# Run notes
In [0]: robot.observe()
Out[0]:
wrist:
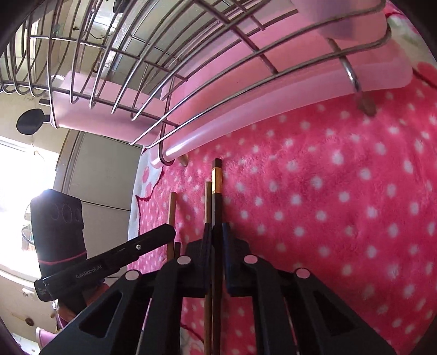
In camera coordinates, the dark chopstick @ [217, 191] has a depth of 13.6 centimeters.
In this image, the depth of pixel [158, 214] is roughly 22.1 centimeters.
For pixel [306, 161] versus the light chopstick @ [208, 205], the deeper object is the light chopstick @ [208, 205].
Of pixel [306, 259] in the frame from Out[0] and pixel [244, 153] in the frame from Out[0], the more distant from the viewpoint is pixel [244, 153] in the frame from Out[0].
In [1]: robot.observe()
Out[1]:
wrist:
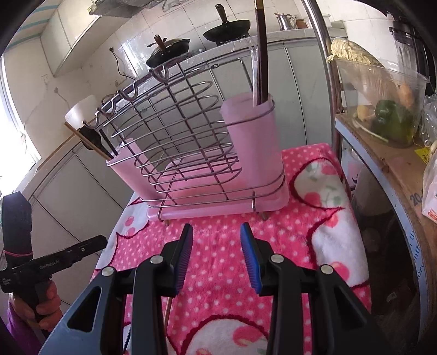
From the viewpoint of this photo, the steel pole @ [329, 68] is 26.2 centimeters away.
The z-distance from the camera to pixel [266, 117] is 15.0 centimeters.
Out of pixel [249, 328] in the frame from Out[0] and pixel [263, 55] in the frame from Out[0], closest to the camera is pixel [263, 55] in the frame from Out[0].
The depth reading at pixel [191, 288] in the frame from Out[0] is 6.7 centimeters.
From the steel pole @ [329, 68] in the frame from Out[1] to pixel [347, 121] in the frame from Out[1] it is 13.9 centimeters.
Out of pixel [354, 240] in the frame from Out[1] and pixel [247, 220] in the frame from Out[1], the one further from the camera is pixel [247, 220] in the frame from Out[1].
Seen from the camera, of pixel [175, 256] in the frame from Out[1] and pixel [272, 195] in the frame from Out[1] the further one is pixel [272, 195] in the frame from Out[1].
